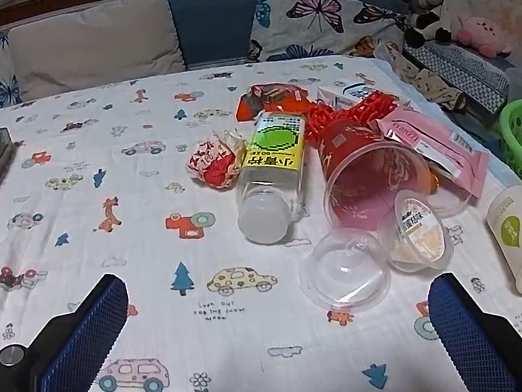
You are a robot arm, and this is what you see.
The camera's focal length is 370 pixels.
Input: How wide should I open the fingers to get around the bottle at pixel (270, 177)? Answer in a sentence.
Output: That'd be about 0.055 m.
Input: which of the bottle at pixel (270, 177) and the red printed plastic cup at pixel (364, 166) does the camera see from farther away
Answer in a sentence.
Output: The red printed plastic cup lies farther out.
